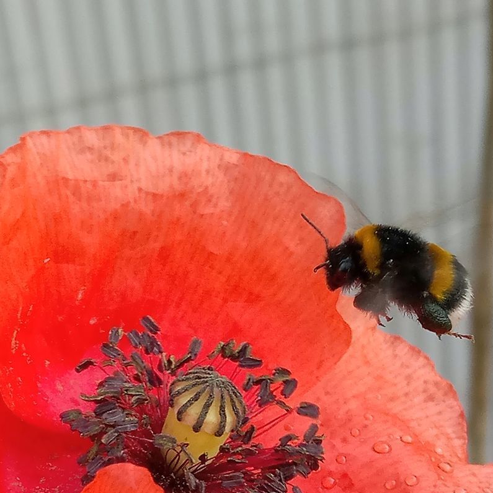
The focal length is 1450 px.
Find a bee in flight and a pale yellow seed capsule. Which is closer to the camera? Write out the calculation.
Bee in flight: pixel (399, 275), depth: about 17.7 cm
Pale yellow seed capsule: pixel (201, 413), depth: about 15.3 cm
Compare the depths: 15.3 < 17.7
Closer to the camera: pale yellow seed capsule
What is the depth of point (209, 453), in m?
0.158
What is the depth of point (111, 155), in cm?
15.6
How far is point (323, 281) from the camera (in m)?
0.168
